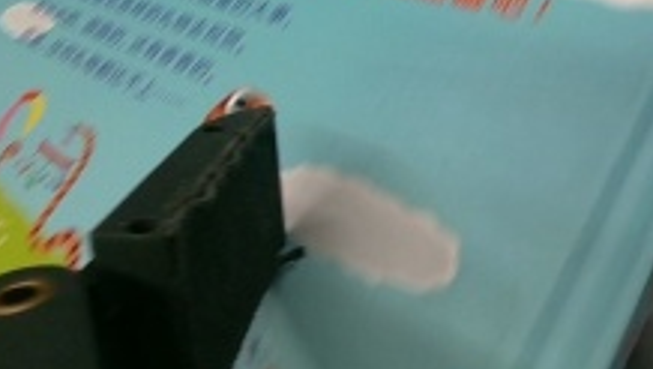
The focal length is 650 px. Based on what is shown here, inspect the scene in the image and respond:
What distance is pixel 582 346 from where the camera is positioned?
0.075 metres

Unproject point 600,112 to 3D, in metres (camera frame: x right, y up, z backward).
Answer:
(0.038, 0.010, -0.085)

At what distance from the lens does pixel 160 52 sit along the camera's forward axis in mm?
157

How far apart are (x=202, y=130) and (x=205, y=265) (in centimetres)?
2.5

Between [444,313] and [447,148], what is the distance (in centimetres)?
2.4

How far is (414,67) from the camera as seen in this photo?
10.8cm

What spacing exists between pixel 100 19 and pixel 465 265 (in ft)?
0.428

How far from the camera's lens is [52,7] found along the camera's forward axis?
0.190 metres

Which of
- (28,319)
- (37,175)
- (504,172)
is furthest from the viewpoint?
(37,175)

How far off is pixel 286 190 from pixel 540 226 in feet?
0.139

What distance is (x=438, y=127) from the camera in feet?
0.319

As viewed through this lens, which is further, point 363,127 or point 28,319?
point 363,127

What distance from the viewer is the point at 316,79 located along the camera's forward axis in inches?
4.75

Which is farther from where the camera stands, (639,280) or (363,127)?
(363,127)

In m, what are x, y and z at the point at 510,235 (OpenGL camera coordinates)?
(0.025, -0.007, -0.085)

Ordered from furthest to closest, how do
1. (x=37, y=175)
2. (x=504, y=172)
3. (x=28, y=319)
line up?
(x=37, y=175), (x=504, y=172), (x=28, y=319)

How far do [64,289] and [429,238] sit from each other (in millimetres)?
45

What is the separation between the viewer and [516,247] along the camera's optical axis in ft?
0.276

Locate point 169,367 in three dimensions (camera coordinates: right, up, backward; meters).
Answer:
(-0.016, -0.019, -0.076)

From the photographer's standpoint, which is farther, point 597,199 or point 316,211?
point 316,211

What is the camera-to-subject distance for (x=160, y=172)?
0.083 m

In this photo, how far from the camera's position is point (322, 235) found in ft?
0.327
